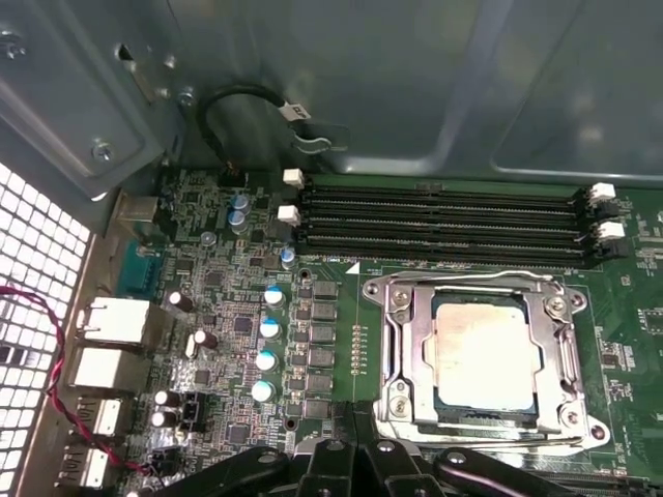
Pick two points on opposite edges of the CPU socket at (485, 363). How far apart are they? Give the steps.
Actual span: about 8.4 cm
Edge pixels: (383, 365), (578, 362)
Span in the image = sqrt((578 - 383)^2 + (365 - 362)^2) = 195 px
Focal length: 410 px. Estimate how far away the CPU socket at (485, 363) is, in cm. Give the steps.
Depth = focal length * actual span / span in the image = 410 * 8.4 / 195 = 17.7 cm
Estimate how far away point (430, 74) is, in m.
0.157
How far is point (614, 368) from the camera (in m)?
0.179
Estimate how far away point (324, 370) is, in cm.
17.9
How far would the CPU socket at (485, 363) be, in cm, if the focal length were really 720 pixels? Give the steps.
Depth = focal length * actual span / span in the image = 720 * 8.4 / 195 = 31.0 cm
